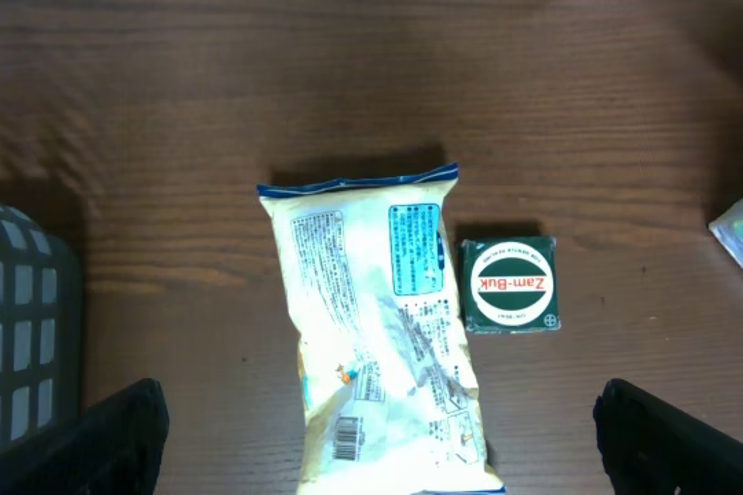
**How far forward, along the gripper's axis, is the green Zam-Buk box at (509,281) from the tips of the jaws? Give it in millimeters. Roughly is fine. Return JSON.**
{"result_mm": 187}

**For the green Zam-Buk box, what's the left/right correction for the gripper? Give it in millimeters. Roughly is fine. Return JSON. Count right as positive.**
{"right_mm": 88}

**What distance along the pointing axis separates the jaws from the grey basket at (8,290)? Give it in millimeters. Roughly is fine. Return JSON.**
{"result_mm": 130}

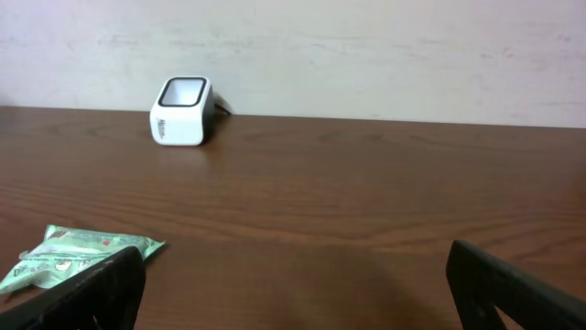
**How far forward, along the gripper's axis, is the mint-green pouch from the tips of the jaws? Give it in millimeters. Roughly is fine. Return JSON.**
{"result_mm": 143}

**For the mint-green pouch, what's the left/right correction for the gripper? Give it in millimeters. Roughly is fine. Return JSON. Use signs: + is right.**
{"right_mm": -204}

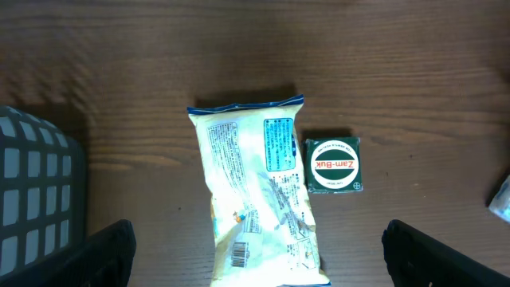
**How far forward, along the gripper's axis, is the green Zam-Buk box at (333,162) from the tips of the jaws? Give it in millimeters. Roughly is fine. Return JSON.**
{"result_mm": 188}

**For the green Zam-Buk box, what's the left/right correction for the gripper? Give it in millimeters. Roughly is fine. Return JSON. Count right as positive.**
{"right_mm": 88}

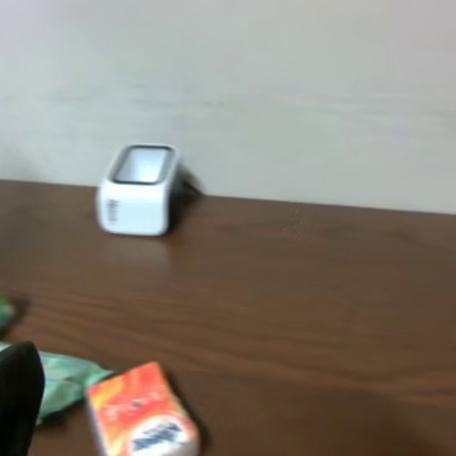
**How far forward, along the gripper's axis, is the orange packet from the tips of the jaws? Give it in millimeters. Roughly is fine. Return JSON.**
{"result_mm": 106}

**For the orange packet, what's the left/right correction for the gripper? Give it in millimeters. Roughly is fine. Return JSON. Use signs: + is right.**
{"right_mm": -63}

